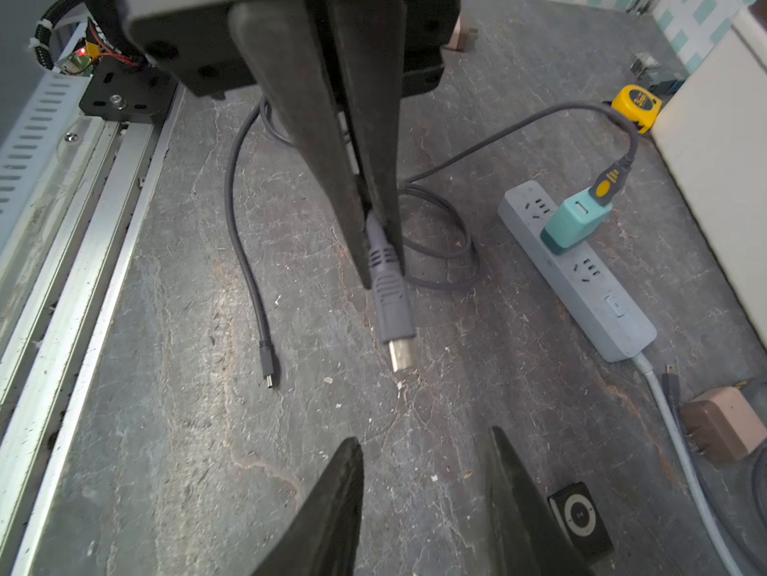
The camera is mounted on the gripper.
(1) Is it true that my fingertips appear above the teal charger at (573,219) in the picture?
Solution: No.
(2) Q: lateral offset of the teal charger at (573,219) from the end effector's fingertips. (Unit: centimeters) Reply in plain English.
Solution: Lining my fingers up with the teal charger at (573,219) takes a sideways move of 12.3 cm right.
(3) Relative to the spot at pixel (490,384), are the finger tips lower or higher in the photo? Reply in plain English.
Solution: The finger tips are lower in the photo.
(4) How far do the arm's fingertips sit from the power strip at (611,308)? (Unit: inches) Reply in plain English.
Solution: The power strip at (611,308) is located 9.8 in from the end effector's fingertips.
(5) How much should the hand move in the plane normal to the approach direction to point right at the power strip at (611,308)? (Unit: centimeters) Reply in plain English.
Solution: The in-plane displacement from the gripper axis to the power strip at (611,308) amounts to 16.6 cm right and 5.7 cm down.
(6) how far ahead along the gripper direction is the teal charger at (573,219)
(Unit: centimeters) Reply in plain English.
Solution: Depth-wise, along the approach, the teal charger at (573,219) lies in front of the fingers by 18.8 cm.
